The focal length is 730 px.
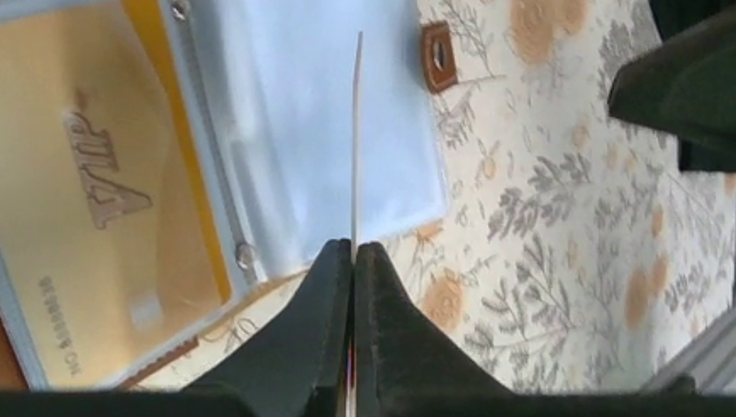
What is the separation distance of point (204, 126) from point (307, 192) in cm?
3.9

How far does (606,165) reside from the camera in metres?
0.41

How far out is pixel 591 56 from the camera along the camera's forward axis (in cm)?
38.6

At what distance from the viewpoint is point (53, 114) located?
0.518 feet

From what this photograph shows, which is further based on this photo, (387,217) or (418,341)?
(387,217)

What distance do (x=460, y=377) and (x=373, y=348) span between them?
1.3 centimetres

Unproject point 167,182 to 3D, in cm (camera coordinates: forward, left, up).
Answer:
(18.3, 5.0, 0.7)

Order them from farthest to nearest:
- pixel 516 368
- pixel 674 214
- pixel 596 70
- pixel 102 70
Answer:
pixel 674 214
pixel 596 70
pixel 516 368
pixel 102 70

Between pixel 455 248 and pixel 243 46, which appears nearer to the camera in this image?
pixel 243 46

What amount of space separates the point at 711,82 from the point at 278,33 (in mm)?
112

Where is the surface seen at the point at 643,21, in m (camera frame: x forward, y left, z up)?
(0.441, -0.169, 0.115)

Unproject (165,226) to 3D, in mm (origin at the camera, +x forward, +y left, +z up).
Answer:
(183, 51, -4)

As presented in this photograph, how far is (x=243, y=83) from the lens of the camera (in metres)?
0.20

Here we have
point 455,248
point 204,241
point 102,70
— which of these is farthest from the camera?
point 455,248

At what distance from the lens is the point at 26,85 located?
15.3 cm

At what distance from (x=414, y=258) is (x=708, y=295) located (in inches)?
16.02

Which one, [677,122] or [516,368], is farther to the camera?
[516,368]

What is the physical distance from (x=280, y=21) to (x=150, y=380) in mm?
102

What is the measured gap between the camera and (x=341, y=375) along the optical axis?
87 millimetres

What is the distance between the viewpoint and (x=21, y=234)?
6.12 inches

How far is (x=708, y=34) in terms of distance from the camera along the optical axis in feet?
0.56

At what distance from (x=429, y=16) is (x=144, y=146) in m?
0.14

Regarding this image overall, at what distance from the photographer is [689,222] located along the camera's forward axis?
53.8cm
